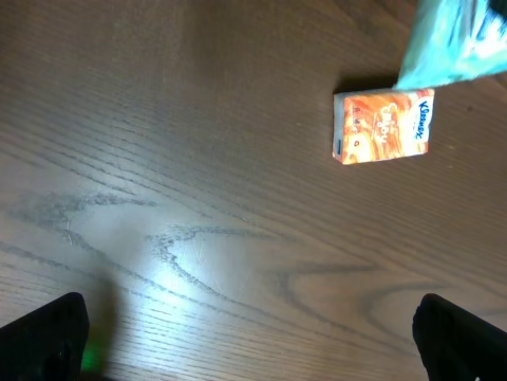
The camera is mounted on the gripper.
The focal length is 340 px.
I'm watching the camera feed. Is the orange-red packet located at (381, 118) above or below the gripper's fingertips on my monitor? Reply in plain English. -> In the photo, the orange-red packet located at (381, 118) is above the gripper's fingertips.
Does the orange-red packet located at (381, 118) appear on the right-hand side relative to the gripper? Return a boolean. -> true
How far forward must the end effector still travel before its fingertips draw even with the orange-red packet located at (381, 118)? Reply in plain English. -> The remaining forward travel before the fingers are even with the orange-red packet located at (381, 118) is 18.6 centimetres.
